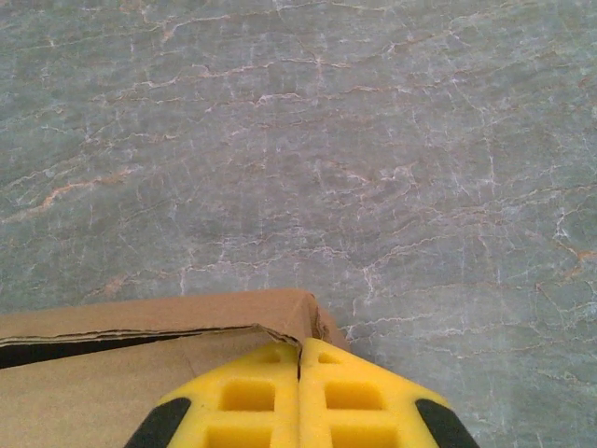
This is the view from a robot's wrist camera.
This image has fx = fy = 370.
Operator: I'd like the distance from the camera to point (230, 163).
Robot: 0.319 meters
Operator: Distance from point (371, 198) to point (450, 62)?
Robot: 0.146 meters
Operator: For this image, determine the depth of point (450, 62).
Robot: 0.319 meters
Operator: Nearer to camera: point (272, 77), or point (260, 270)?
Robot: point (260, 270)
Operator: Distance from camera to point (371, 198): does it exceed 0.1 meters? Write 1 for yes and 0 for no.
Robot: 1
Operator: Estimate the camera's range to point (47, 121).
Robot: 0.365 meters
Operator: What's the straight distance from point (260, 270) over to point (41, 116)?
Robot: 0.287 meters
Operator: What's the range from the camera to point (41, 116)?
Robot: 0.368 meters
